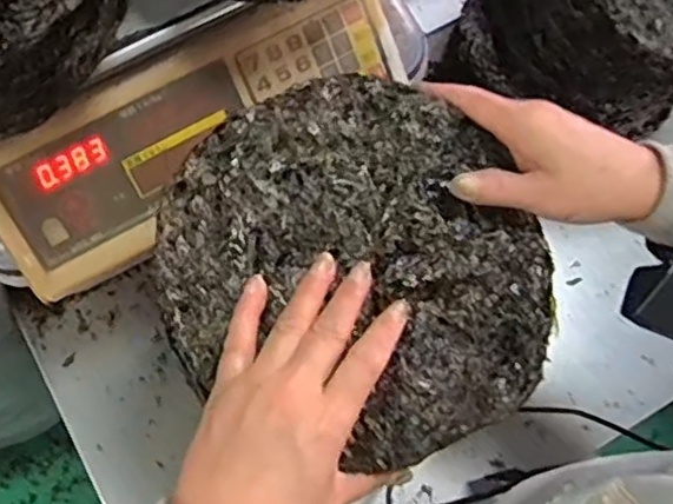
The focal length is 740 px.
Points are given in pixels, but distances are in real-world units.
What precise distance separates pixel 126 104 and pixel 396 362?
281 mm

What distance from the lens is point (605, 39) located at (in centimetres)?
60.0

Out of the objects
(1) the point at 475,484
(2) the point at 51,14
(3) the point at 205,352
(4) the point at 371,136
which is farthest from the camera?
(1) the point at 475,484

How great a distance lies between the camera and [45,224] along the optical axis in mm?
512

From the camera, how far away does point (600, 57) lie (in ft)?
2.026

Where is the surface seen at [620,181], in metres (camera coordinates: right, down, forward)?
(0.140, -0.035, 0.374)

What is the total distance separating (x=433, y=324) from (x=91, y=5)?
0.238 m

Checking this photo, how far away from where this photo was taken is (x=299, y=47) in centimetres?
54.6

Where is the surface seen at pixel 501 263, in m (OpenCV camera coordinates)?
(0.084, 0.006, 0.387)

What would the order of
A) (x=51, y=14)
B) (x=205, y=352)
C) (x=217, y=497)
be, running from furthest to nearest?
1. (x=205, y=352)
2. (x=51, y=14)
3. (x=217, y=497)

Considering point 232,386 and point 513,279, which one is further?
point 513,279

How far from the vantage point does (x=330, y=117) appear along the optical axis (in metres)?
0.395

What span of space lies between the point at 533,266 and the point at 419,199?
6.8 centimetres

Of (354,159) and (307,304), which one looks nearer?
(307,304)

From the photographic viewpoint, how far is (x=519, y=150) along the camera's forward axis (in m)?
0.384

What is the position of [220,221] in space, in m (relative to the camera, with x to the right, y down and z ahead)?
(-0.059, -0.015, 0.376)

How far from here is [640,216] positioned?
38.3cm

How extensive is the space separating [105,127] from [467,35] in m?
0.355

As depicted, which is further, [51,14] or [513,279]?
[513,279]

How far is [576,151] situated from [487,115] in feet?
0.157

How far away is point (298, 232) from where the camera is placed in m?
0.380

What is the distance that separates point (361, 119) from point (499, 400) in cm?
16.0

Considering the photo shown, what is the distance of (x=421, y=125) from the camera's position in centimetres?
39.8
